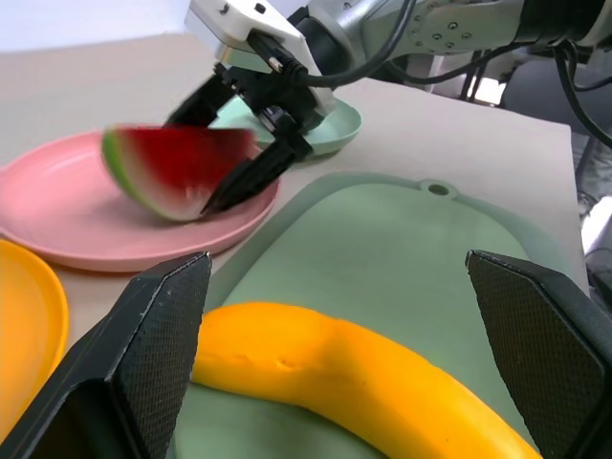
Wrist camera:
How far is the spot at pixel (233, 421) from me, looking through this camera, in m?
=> 0.153 m
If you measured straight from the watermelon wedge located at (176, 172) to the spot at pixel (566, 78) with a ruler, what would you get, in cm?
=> 30.2 cm
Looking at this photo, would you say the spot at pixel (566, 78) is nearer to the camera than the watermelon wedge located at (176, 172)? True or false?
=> false
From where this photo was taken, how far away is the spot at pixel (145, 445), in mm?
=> 63 mm
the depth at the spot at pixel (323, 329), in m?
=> 0.161 m
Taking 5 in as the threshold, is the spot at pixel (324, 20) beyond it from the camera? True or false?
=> true
